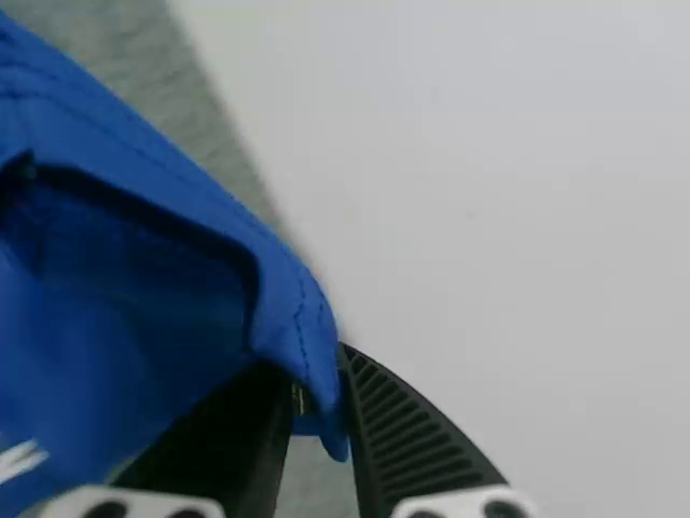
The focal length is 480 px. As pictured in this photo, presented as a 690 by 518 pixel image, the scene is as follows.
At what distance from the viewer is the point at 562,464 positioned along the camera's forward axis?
14.30 inches

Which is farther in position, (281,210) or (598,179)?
(281,210)

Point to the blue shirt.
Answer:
(120, 292)

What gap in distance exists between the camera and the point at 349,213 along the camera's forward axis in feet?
1.083

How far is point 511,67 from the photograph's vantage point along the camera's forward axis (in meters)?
0.263

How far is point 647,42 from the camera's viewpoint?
9.45 inches

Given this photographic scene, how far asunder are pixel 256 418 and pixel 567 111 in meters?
0.241

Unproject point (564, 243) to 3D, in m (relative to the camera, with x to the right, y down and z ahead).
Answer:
(0.126, -0.010, 0.295)

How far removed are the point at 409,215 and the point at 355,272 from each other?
0.207 ft

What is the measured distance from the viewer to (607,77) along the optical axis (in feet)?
0.825

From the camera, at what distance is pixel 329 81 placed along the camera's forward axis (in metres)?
0.293

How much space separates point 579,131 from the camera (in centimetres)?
26.6

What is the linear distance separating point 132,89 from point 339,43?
116mm

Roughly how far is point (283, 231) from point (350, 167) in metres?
0.075

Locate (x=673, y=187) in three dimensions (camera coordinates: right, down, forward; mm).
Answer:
(172, -39, 264)

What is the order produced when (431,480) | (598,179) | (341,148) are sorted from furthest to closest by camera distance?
(341,148)
(598,179)
(431,480)

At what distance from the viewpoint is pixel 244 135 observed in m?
0.323

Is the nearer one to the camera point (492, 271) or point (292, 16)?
point (292, 16)
